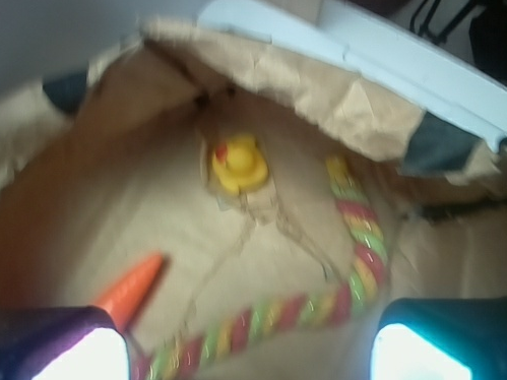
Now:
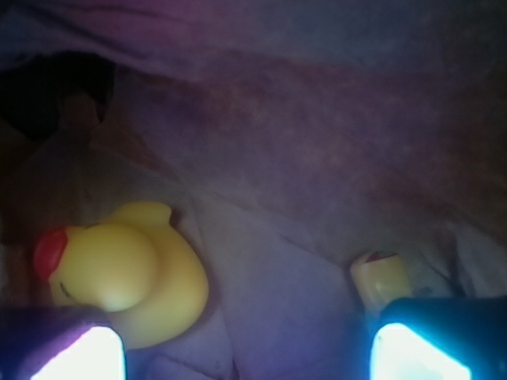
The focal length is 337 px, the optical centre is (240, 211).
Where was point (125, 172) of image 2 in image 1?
[236, 121]
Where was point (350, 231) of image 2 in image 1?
[328, 149]
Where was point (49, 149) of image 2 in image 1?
[205, 110]
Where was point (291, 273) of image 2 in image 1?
[302, 165]
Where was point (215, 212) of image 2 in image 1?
[272, 139]
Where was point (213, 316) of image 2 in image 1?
[269, 179]
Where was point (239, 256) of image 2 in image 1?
[281, 157]
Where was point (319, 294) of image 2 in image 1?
[313, 174]
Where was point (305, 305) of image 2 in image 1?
[306, 178]
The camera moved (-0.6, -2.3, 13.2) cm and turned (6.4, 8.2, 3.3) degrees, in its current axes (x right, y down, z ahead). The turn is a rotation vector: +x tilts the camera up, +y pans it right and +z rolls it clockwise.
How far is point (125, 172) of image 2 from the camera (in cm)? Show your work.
In image 1: (236, 121)
Lens distortion: small
Corrected for the turn = (236, 121) rotated by (-6.4, -8.2, -3.3) degrees = (184, 161)
Parallax in x = 184 - 125 = 59 px
Pixels from centre = 184 - 240 = -56 px
Depth = (focal length * move right - pixels from centre * move ahead) / parallax = (337 * (-0.6) - (-56) * 13.2) / 59 = (-202.2 - (-739.2)) / 59 = 537 / 59 = 9.1 cm
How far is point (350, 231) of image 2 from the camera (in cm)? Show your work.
In image 1: (328, 149)
Lens distortion: small
Corrected for the turn = (328, 149) rotated by (-6.4, -8.2, -3.3) degrees = (275, 185)
Parallax in x = 275 - 350 = -75 px
Pixels from centre = 275 - 240 = 35 px
Depth = (focal length * move right - pixels from centre * move ahead) / parallax = (337 * (-0.6) - 35 * 13.2) / (-75) = (-202.2 - 462) / (-75) = -664.2 / (-75) = 8.9 cm
